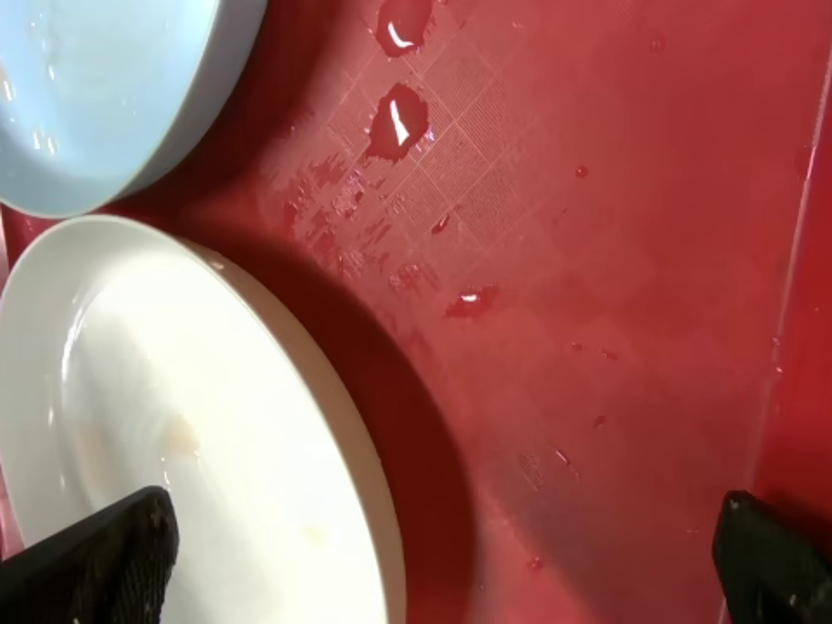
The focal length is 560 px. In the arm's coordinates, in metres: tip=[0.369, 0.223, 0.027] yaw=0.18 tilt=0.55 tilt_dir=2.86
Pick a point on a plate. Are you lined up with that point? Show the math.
Plate: at (167, 387)
Spot straight below the gripper: (517, 444)
Gap right in the image ≈ -0.119 m
Gap up in the image ≈ -0.007 m, ignoring height (the point only appears above the landing spot because of the viewpoint)
Image right, in the arm's axes = (cos(yaw), sin(yaw)) = (cos(0.18), sin(0.18)) = (0.984, 0.179)
Image up, in the arm's axes = (-sin(yaw), cos(yaw)) = (-0.179, 0.984)
Move = gap right · image right + gap up · image up = -0.119 · (0.984, 0.179) + (-0.007) · (-0.179, 0.984) = (-0.116, -0.028) m
New position = tip + move = (0.369, 0.223) + (-0.116, -0.028) = (0.253, 0.195) m
Length of the move = √((-0.116)² + (-0.028)²) = 0.119 m
Lined up (within 0.02 m)? 0.119 ≥ 0.02, so no
